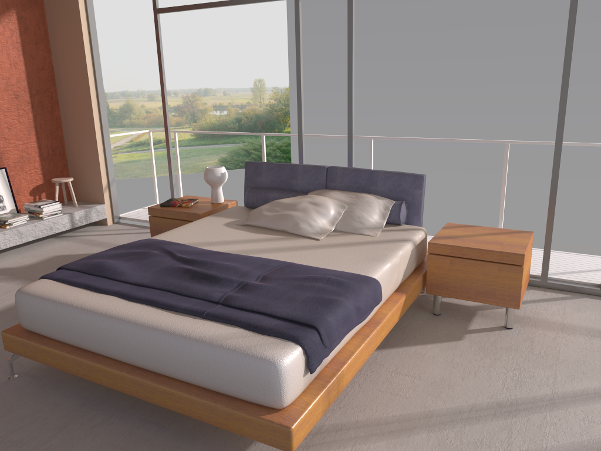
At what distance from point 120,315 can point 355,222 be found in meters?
1.90

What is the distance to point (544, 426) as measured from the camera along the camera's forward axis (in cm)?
257

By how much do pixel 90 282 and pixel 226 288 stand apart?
835 millimetres

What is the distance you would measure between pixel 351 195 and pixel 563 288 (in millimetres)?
1840

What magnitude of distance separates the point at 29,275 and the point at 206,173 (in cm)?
188

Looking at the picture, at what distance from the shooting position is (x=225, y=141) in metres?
23.8

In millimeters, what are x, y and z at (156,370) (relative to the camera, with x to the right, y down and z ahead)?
(-694, 700, 2517)

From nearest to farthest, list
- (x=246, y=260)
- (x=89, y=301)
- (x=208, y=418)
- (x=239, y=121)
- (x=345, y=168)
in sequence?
1. (x=208, y=418)
2. (x=89, y=301)
3. (x=246, y=260)
4. (x=345, y=168)
5. (x=239, y=121)

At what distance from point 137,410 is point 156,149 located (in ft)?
69.5

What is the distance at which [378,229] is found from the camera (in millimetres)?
3852

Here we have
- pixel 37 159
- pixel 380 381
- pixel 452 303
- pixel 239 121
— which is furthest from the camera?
pixel 239 121

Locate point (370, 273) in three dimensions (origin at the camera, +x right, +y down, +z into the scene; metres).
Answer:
(0.41, 0.29, 3.08)

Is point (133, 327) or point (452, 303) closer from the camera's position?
point (133, 327)

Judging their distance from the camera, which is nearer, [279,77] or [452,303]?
[452,303]

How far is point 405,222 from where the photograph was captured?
410cm

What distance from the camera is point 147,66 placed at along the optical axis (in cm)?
2184

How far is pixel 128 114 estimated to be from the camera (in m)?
22.0

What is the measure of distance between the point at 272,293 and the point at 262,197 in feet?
6.27

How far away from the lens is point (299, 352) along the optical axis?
7.45ft

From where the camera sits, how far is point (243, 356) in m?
2.24

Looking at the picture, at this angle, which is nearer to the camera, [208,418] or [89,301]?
[208,418]

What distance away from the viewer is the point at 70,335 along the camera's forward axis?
279cm

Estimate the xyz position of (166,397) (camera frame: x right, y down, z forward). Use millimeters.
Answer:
(-634, 812, 2461)
